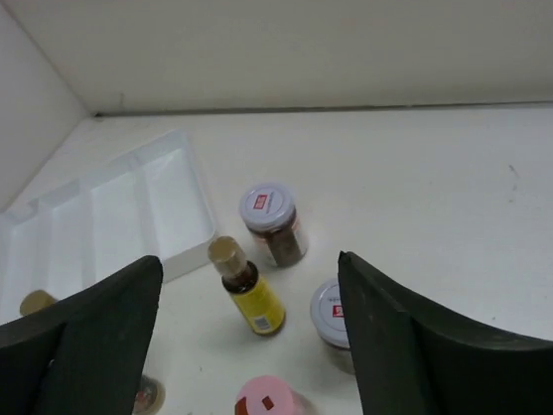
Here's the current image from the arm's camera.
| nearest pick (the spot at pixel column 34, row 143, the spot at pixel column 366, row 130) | The spot at pixel column 366, row 130. |
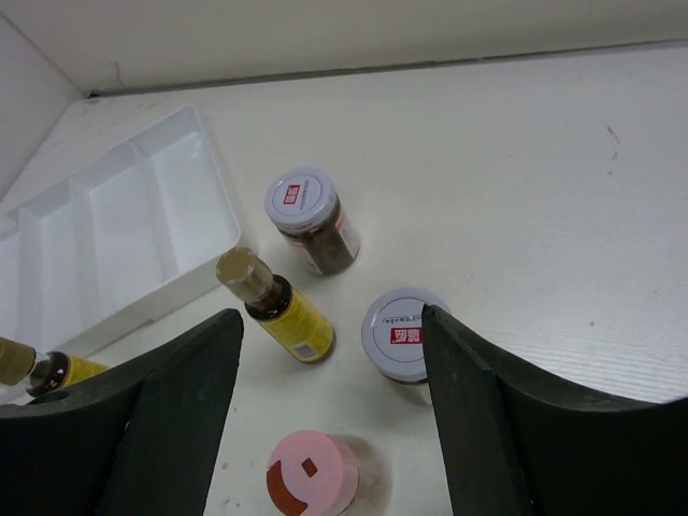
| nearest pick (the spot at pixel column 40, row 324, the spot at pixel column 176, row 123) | The spot at pixel column 40, row 324. |
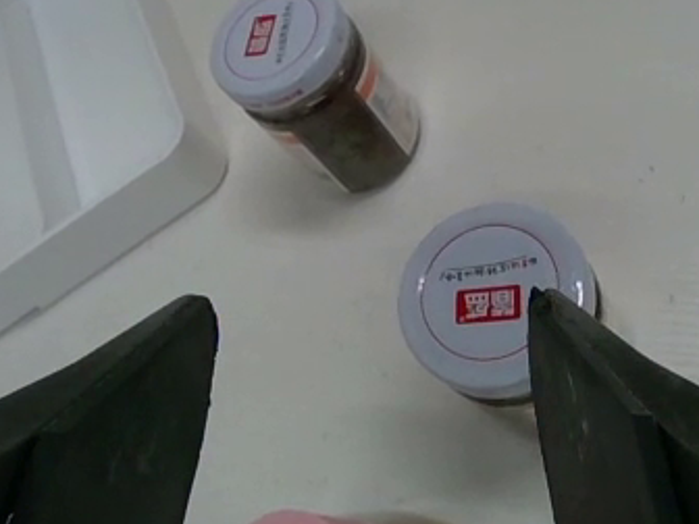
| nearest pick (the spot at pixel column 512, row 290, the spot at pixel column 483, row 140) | The spot at pixel column 512, row 290. |
